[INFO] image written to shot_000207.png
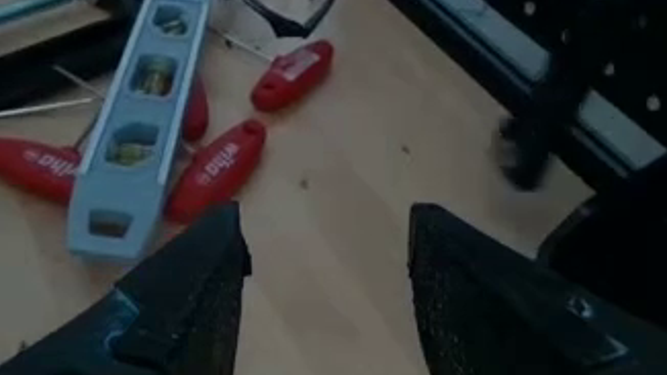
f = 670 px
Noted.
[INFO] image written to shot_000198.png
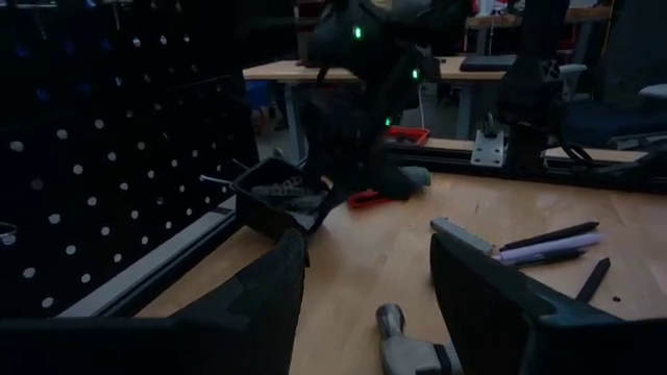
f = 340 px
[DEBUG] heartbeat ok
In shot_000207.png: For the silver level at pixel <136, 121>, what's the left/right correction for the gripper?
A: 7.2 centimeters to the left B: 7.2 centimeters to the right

A

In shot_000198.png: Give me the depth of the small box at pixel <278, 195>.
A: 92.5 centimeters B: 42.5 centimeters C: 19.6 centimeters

B

